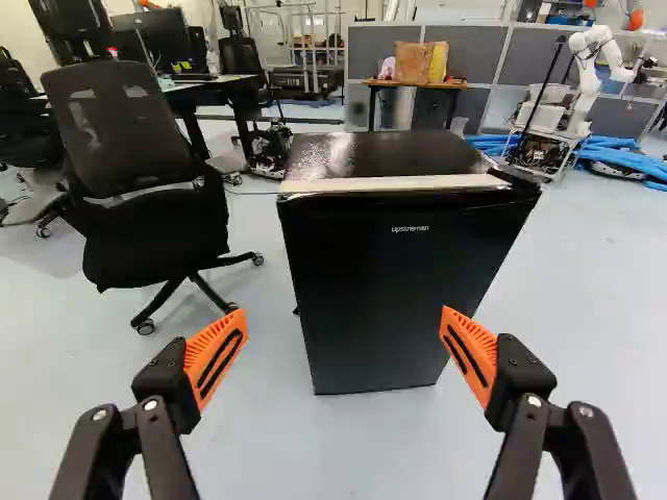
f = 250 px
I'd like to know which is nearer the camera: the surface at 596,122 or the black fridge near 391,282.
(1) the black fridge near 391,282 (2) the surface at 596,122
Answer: (1) the black fridge near 391,282
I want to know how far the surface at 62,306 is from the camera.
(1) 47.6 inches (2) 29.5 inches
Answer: (1) 47.6 inches
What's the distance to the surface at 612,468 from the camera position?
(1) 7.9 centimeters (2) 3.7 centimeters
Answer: (1) 7.9 centimeters
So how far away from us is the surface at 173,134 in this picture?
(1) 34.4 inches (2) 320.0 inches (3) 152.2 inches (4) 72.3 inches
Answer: (1) 34.4 inches
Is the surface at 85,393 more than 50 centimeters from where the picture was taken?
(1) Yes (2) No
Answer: (1) Yes
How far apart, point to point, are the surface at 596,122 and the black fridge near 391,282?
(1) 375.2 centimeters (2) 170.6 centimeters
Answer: (1) 375.2 centimeters
